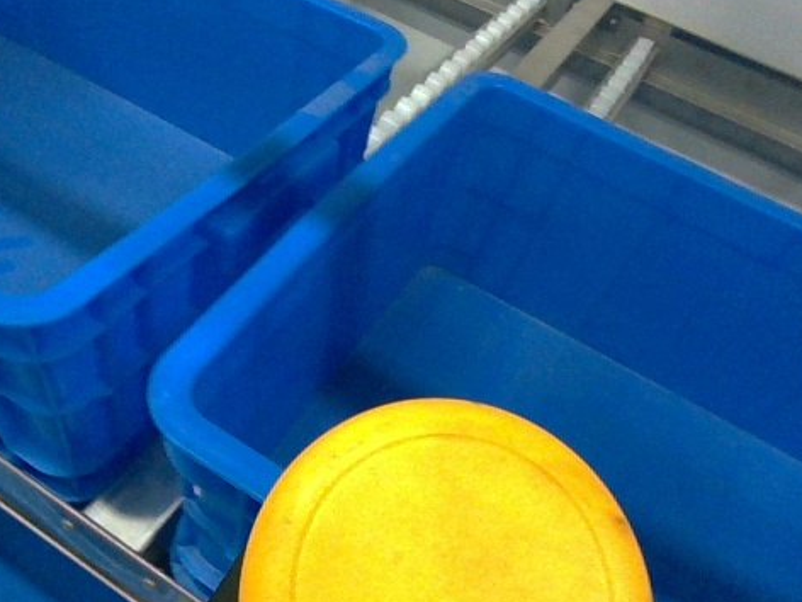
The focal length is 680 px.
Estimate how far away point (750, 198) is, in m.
0.385
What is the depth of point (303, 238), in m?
0.298
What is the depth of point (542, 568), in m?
0.066
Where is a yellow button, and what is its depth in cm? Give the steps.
Position in the image: (449, 568)
Endpoints: (242, 572), (646, 572)
Size in the image = 646 − 242 = 404 px
True size ≈ 4.1 cm
Depth = focal length × true size ÷ size in the image = 680 × 4.1 ÷ 404 = 6.9 cm
